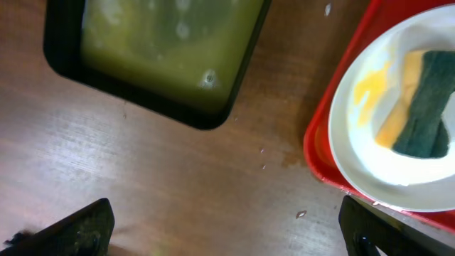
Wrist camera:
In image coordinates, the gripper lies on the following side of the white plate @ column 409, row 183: left.
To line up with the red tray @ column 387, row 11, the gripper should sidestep right.
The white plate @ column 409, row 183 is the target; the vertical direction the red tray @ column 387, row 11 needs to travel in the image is down.
